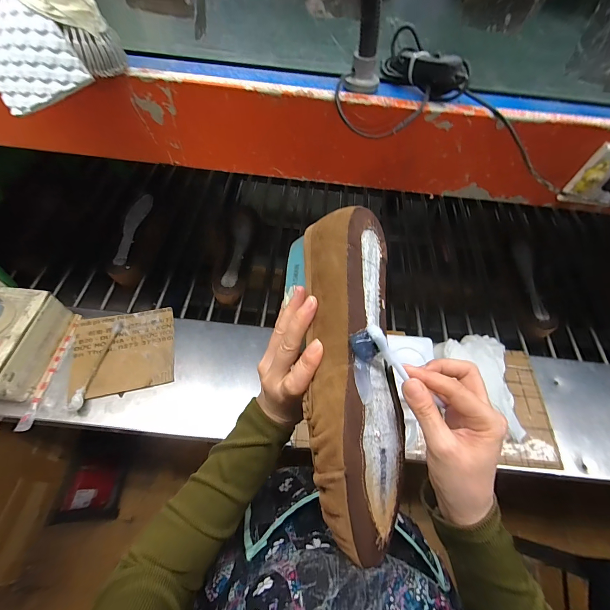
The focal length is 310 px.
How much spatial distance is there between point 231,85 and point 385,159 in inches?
7.17

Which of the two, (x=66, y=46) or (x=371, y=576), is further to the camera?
(x=66, y=46)

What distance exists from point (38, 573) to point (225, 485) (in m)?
1.422

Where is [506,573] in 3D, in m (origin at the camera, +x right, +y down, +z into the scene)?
(0.158, 0.210, 0.242)

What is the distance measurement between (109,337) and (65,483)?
56.0cm

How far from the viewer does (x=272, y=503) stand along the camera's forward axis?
0.407 metres

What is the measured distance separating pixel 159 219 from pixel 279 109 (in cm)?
65.2

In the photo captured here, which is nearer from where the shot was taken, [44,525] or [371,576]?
[371,576]

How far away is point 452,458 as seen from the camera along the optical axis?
9.04 inches

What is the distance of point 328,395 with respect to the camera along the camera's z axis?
0.221m

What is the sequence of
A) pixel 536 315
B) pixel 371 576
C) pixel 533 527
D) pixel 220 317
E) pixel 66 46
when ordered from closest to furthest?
pixel 371 576 < pixel 66 46 < pixel 536 315 < pixel 220 317 < pixel 533 527

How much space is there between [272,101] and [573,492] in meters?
1.696

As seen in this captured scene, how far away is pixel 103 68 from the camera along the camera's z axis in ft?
0.940

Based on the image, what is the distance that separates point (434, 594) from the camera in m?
0.230

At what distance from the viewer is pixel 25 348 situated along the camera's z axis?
0.574 metres

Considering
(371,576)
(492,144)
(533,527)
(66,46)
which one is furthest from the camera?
(533,527)

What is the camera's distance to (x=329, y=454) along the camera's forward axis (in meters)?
0.212

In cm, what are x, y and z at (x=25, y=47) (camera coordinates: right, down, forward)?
(-23.1, -21.3, 25.5)

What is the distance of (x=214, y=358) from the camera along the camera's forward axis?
64.9 cm

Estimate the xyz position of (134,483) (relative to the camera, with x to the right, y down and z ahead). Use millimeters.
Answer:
(-668, 700, 1213)

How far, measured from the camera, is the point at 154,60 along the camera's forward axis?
1.087ft

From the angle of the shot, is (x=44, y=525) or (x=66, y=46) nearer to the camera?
(x=66, y=46)

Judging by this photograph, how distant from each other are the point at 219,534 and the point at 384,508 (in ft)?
0.574
